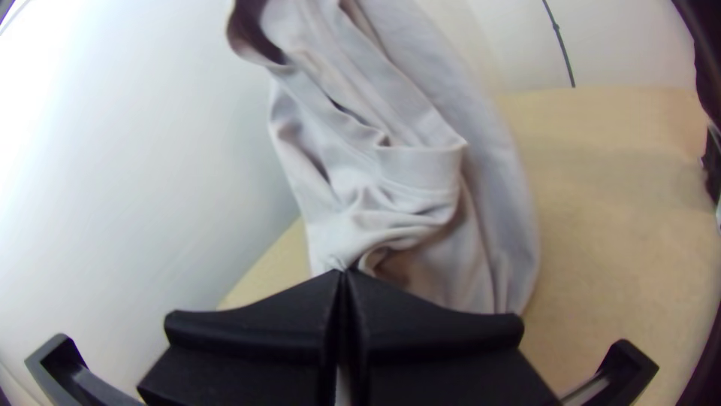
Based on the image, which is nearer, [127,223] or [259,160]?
[127,223]

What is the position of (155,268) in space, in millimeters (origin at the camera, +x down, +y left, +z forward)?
(137, 422, 461)

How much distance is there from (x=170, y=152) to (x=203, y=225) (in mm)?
183

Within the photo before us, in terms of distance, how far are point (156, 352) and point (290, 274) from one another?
1.539 ft

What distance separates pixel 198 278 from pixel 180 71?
0.487 m

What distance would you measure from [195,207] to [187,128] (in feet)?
0.583

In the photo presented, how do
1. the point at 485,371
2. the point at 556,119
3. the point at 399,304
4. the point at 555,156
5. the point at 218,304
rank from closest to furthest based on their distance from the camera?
the point at 485,371 < the point at 399,304 < the point at 555,156 < the point at 556,119 < the point at 218,304

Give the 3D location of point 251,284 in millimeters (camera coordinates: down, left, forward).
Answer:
(135, 161, 425)

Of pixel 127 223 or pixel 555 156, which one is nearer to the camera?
pixel 555 156

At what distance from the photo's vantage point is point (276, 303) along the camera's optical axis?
0.059m

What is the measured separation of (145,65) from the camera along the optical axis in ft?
1.304

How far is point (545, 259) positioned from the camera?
0.159m

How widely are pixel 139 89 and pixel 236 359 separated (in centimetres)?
64.0

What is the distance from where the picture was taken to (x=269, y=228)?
0.612 meters

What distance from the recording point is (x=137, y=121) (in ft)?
1.356

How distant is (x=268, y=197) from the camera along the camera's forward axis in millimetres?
607

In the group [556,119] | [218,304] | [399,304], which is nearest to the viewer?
[399,304]

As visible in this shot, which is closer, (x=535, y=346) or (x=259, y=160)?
(x=535, y=346)

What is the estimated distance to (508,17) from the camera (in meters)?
0.689

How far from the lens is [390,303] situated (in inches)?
2.50

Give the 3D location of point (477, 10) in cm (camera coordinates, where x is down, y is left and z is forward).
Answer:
(-81.0, -55.5, 72.4)

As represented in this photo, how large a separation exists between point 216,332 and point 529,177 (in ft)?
0.991

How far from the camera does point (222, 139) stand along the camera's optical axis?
53.5 cm
